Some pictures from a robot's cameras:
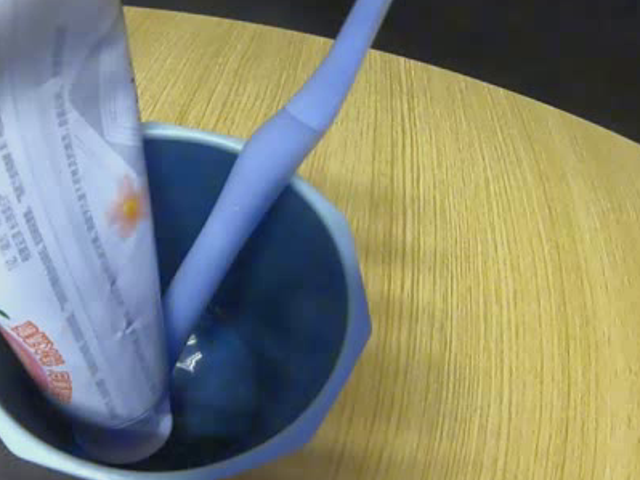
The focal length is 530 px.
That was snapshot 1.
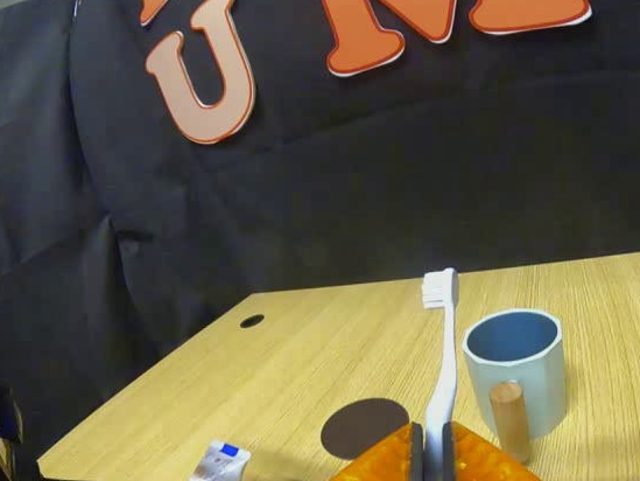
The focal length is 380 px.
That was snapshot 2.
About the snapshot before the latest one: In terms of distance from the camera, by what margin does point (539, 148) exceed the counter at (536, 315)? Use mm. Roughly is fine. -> 108 millimeters
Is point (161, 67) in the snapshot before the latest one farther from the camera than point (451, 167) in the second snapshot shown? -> No
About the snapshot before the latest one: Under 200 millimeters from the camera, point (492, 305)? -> No
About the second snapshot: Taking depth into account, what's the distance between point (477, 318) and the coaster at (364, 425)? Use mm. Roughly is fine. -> 237 millimeters
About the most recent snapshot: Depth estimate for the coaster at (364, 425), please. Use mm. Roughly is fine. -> 347 millimeters
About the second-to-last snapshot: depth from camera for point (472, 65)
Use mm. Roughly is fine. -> 419 millimeters
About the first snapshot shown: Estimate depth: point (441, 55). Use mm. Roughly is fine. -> 416 millimeters
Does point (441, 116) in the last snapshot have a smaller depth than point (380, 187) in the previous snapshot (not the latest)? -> No
